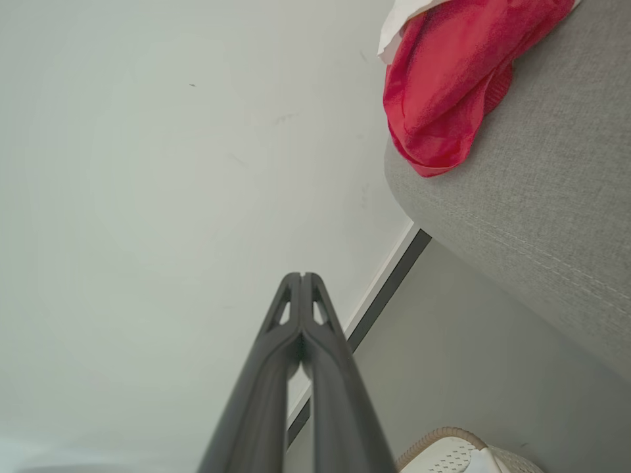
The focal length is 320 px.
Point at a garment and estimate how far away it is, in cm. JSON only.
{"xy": [466, 38], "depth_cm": 19.5}
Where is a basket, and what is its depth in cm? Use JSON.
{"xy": [442, 452], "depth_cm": 40.6}
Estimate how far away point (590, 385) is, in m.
0.401
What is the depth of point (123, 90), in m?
0.538
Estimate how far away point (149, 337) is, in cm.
75.2
